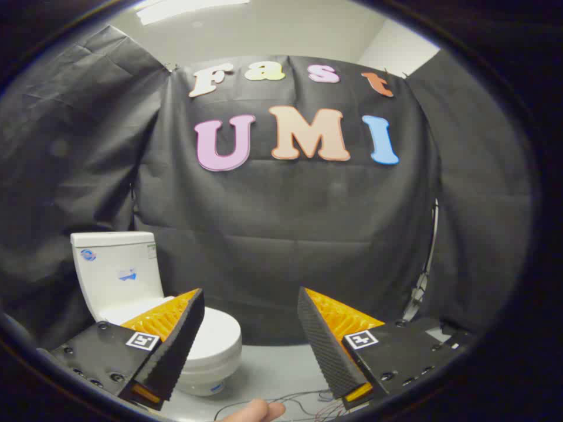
- Which is at less depth: the spot at [257, 310] or the white toilet at pixel [134, 293]?
- the white toilet at pixel [134, 293]
- How far away does the black cloth wall at pixel [287, 234] sit from the point where this was shot?
- 76.0 cm
- Tell me the distance from the viewpoint to the spot at [209, 142].
- 80.0 cm
